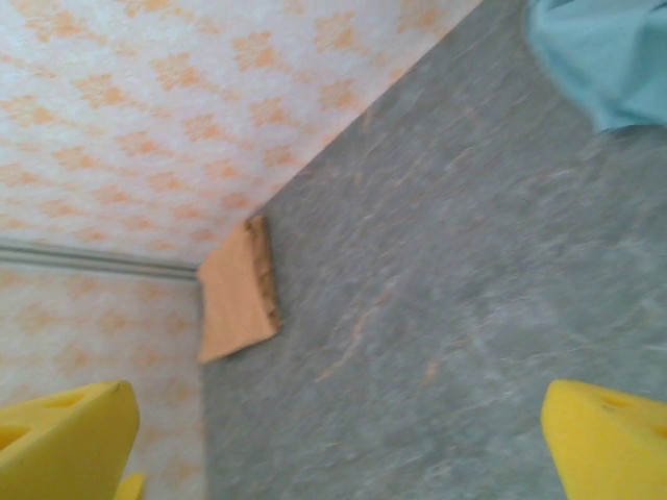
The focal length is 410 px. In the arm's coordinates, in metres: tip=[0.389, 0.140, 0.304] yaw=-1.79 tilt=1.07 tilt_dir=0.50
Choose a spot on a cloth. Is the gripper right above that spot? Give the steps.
Cloth: pixel (600, 49)
Spot straight below the gripper: right of the image
Gap right in the image ≈ 0.015 m (measured in the arm's xy plane; from this camera angle, the point appears left of the landing spot)
Gap up in the image ≈ 0.204 m
Image right, in the arm's axes = (cos(yaw), sin(yaw)) = (cos(-1.79), sin(-1.79)) = (-0.217, -0.976)
Image up, in the arm's axes = (-sin(yaw), cos(yaw)) = (0.976, -0.217)
Move = gap right · image right + gap up · image up = 0.015 · (-0.217, -0.976) + 0.204 · (0.976, -0.217) = (0.196, -0.059) m
Goal = tip + move = (0.389, 0.140) + (0.196, -0.059) = (0.585, 0.081) m
Length of the move = √(0.196² + (-0.059)²) = 0.205 m
Lined up (within 0.02 m)? 0.205 ≥ 0.02, so no
